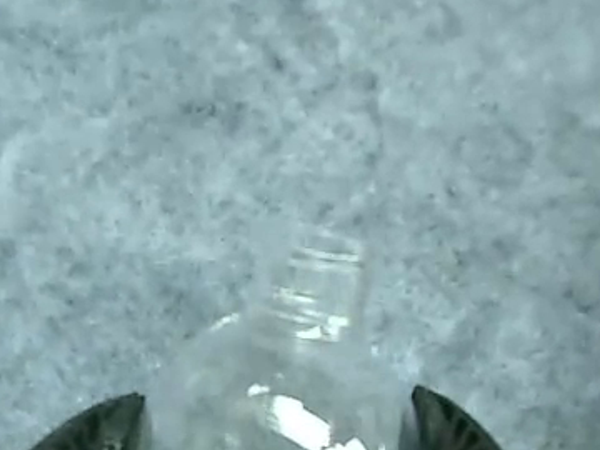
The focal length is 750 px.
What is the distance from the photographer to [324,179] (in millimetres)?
129

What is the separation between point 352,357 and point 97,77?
6.2 cm

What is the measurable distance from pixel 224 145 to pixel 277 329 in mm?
32

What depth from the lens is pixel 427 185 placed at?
5.20 inches

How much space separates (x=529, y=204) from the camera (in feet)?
0.44

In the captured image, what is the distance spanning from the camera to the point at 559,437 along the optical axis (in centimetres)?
13.7

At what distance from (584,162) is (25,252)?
0.318 ft

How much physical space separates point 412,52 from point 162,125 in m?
0.04

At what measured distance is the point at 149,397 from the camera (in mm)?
122

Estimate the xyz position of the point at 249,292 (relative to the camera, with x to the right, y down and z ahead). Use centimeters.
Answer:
(-0.9, 1.1, 12.7)

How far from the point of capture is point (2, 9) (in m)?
0.12

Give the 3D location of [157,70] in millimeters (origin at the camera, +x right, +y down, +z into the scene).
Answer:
(-24, -25, 125)

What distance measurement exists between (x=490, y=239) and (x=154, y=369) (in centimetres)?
6.3

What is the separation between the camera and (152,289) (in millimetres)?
126

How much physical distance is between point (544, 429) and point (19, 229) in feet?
0.32

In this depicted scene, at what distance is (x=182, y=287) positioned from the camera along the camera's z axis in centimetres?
12.7

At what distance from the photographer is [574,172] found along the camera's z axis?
136mm

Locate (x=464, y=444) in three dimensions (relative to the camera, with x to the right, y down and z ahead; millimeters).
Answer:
(23, 31, 106)
